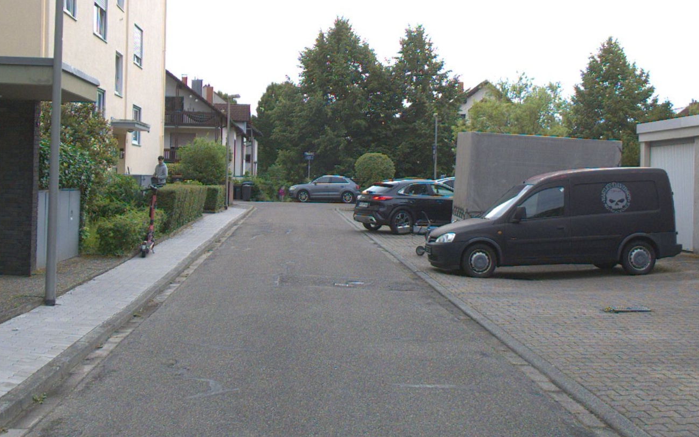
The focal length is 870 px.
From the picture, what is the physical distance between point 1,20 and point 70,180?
7.83 metres

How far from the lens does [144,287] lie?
1132 centimetres

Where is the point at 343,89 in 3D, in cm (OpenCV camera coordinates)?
(-36, -770, 5401)

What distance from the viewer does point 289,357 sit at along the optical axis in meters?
7.22

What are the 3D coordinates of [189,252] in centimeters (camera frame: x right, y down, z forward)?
(-306, 62, 1644)

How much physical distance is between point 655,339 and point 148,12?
28.3m

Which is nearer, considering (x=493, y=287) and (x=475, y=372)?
(x=475, y=372)

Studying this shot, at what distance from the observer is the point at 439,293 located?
39.7 ft

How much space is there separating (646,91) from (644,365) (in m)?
52.3

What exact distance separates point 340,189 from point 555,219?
119 feet

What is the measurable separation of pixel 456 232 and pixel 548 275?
1.94 m

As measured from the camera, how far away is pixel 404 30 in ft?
187

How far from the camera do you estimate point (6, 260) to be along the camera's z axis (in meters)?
11.4

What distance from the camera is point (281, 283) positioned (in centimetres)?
1233

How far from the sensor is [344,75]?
54.4 m

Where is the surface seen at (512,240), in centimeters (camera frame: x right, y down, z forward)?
(273, 34, 1472)

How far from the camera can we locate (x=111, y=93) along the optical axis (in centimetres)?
2665

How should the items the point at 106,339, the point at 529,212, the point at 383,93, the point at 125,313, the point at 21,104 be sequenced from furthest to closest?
the point at 383,93 → the point at 529,212 → the point at 21,104 → the point at 125,313 → the point at 106,339

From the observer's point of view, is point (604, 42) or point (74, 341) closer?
point (74, 341)

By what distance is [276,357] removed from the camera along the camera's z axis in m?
7.20

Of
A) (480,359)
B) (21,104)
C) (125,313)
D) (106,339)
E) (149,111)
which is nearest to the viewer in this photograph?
(480,359)

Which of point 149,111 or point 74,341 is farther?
point 149,111

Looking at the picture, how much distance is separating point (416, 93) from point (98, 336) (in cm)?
4849
